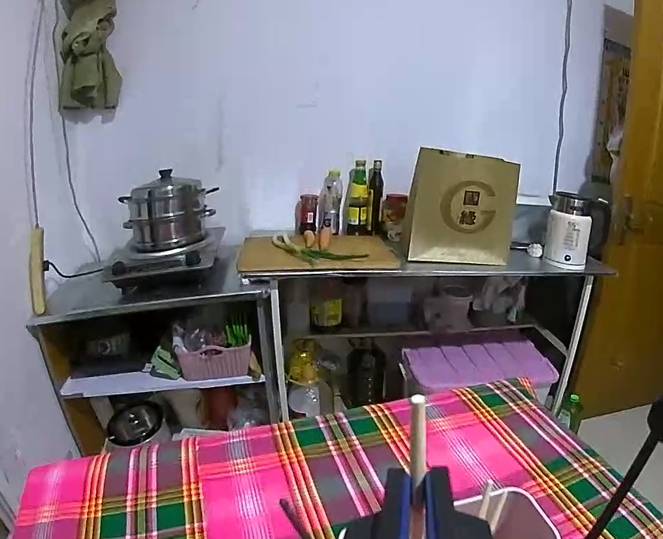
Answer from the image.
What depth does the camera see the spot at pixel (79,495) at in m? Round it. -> 0.4m.
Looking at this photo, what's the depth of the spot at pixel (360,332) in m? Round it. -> 1.5m.
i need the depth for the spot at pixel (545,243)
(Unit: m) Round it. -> 1.3m.
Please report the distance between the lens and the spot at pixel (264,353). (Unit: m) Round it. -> 1.2m.
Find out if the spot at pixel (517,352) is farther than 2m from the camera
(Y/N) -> N.
